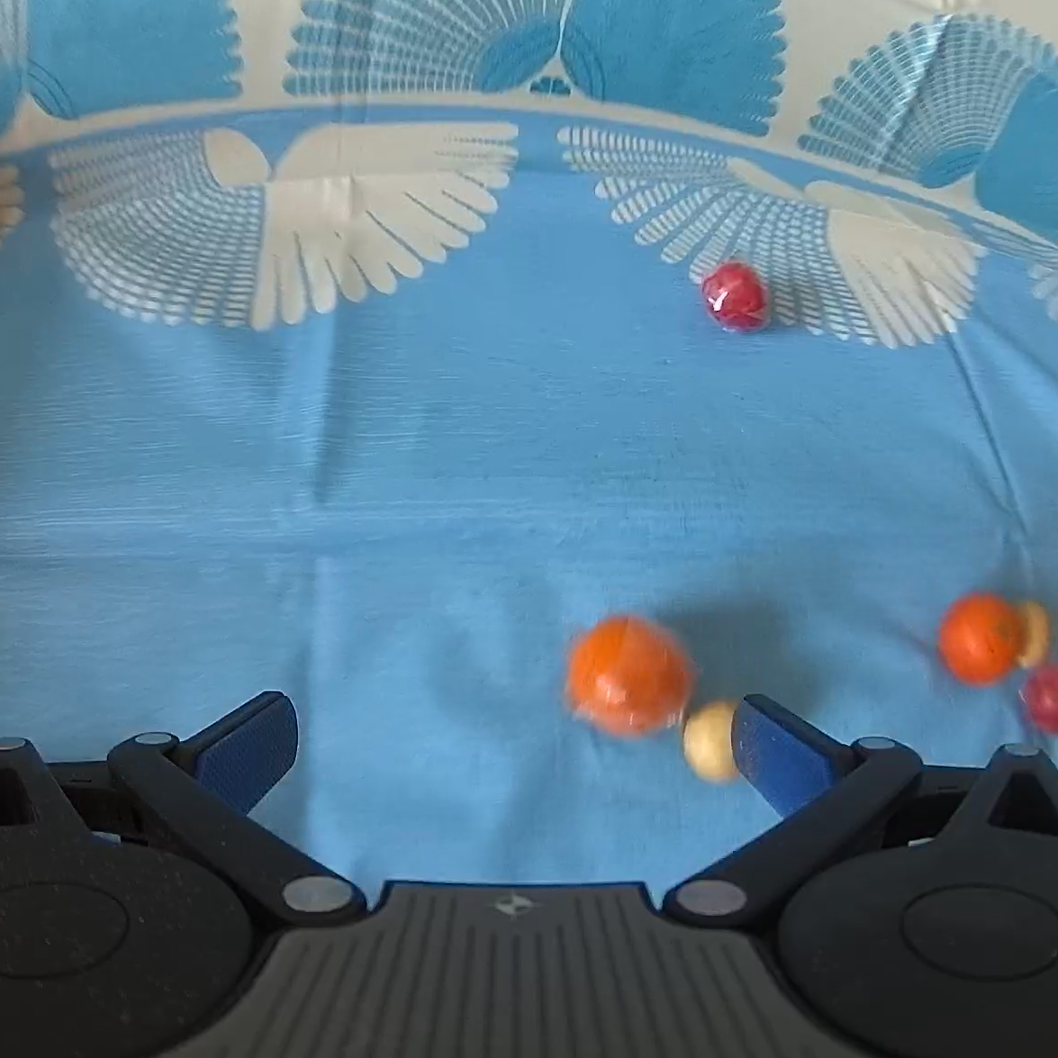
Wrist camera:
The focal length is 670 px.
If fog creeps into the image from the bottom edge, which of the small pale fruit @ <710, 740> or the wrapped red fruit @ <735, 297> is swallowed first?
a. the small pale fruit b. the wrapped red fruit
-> a
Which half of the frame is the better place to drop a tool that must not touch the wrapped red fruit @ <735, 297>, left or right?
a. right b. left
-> b
